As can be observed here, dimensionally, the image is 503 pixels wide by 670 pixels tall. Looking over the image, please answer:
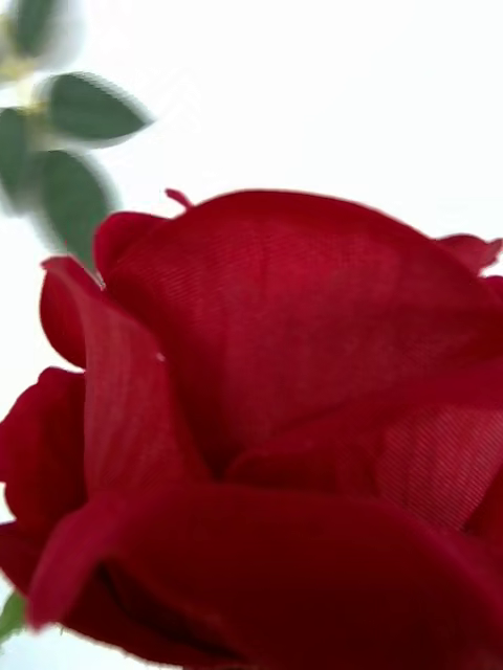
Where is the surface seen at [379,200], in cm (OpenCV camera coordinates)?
(7.9, -8.0, 24.2)

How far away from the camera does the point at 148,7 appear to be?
22.7 centimetres

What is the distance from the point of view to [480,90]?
0.24 meters

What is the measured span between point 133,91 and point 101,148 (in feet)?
0.12

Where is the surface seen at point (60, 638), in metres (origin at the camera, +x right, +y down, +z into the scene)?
(-0.121, 0.196, 0.264)

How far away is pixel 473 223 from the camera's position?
0.798 ft

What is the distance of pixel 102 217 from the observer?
233 mm

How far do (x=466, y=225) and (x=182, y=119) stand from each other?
177mm

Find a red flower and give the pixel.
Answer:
(274, 419)

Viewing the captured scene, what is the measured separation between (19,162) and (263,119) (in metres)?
0.14

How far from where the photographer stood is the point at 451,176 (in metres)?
0.24

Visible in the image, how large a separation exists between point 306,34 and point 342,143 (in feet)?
0.21

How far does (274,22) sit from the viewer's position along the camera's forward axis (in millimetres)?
230

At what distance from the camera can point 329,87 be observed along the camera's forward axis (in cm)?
23.4

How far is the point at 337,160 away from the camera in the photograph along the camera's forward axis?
0.24 meters
